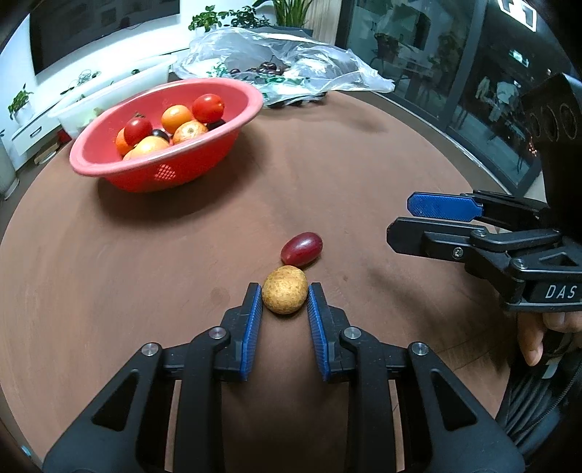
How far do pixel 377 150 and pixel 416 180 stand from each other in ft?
0.20

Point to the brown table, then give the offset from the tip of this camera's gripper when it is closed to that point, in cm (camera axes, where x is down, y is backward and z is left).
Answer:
[364, 153], offset (-12.8, -10.7, -9.3)

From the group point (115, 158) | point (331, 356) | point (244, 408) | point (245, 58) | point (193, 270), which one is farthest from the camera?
point (245, 58)

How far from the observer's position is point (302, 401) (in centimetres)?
9.6

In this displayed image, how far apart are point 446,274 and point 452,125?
2222 millimetres

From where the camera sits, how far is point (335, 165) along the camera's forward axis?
21.6cm

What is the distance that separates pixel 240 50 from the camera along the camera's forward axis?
28.0cm

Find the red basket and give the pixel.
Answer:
(167, 160)

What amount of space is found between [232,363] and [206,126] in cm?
21.1

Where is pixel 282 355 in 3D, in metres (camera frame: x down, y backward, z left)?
(0.067, -0.111, 0.001)

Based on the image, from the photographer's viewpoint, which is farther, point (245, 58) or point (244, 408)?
point (245, 58)

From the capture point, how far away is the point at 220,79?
0.704 feet

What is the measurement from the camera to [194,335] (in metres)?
0.11

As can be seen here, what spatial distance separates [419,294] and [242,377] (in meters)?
0.13

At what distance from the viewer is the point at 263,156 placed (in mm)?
214

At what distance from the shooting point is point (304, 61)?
271 mm

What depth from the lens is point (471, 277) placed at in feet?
0.49

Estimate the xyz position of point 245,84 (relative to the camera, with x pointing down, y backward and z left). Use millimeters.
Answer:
(-161, -202, 42)

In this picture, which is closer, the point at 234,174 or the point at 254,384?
the point at 254,384
